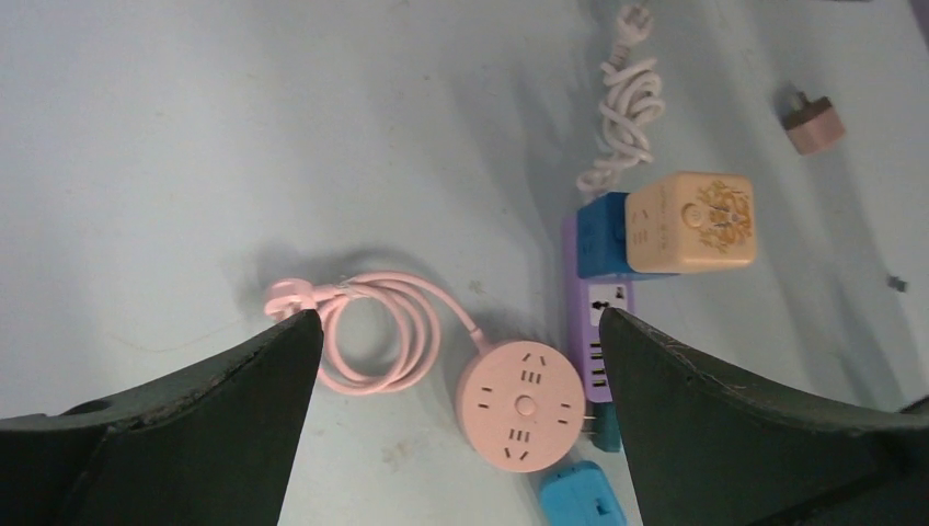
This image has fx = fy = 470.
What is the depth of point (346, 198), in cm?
38.6
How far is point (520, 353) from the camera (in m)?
0.371
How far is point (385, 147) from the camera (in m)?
0.398
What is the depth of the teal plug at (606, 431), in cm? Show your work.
Actual span: about 4.0 cm
Edges: (606, 402), (606, 452)
Span in the image = 452 - 402 = 50 px
Distance = focal length * actual span / span in the image = 470 * 4.0 / 50 = 37.6 cm
